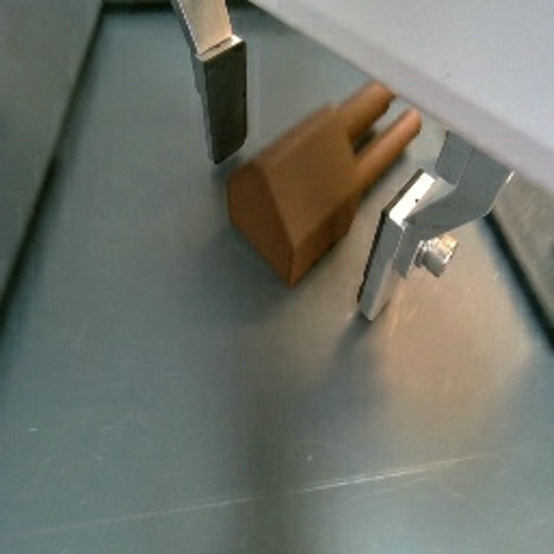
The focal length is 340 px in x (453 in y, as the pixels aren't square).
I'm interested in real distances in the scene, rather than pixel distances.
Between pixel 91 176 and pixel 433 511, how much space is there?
0.580 ft

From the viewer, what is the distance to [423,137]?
0.188 m

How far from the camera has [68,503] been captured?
0.100m

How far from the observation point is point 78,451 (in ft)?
0.352

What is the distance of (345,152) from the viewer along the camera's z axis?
13.6 centimetres

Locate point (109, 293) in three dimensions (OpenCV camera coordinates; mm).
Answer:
(-64, 4, 135)

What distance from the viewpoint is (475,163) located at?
84 millimetres

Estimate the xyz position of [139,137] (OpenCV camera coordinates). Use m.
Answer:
(-0.070, -0.057, 0.181)

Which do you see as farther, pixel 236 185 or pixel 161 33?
pixel 161 33

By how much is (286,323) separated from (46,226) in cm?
11.2

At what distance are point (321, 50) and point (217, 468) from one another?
21.0cm

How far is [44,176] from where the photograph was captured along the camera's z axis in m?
0.156

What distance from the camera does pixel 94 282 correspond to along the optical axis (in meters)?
0.137

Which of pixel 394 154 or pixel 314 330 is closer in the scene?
pixel 314 330

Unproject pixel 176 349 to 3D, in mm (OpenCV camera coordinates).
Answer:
(-35, 19, 125)

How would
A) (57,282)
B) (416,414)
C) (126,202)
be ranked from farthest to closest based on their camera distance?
1. (126,202)
2. (57,282)
3. (416,414)

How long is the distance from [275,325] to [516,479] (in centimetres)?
8.7

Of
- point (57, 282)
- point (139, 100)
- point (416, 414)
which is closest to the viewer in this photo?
point (416, 414)

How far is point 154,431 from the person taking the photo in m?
0.111

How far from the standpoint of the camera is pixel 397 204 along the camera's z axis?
0.105 m

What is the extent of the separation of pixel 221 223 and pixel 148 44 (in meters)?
0.138

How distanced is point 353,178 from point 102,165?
123 millimetres
